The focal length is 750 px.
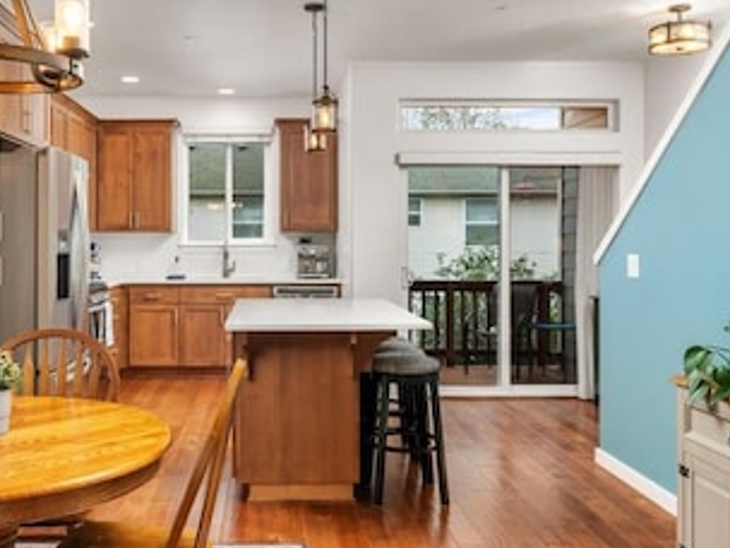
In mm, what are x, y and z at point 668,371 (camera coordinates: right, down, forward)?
(1376, 440, 3695)

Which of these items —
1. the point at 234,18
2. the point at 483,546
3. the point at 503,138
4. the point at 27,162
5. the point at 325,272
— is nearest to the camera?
the point at 483,546

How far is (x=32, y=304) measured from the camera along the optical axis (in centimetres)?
378

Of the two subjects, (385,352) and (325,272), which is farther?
(325,272)

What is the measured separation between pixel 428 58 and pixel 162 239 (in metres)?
3.11

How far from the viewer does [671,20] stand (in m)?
4.96

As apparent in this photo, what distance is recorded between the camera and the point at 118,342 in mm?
6510

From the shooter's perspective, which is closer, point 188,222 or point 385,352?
point 385,352

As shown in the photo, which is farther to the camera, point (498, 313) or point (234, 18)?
point (498, 313)

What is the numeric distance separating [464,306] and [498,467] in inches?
80.3

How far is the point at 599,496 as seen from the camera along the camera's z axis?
3.90 m

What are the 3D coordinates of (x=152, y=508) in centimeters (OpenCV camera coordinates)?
(-99, 108, 345)

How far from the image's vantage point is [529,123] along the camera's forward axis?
607 centimetres

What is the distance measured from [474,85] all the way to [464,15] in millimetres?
1252

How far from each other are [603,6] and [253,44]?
226 cm

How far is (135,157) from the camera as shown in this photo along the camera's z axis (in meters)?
6.83

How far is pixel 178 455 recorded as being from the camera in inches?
169

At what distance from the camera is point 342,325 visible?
3343mm

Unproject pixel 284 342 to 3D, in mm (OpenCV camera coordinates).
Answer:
(-396, 323, 3590)

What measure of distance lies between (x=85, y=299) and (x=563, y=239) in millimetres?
3742

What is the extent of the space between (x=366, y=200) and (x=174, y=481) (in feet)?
9.04

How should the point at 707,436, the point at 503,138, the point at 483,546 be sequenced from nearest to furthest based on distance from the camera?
the point at 707,436 < the point at 483,546 < the point at 503,138

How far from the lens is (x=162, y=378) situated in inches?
259
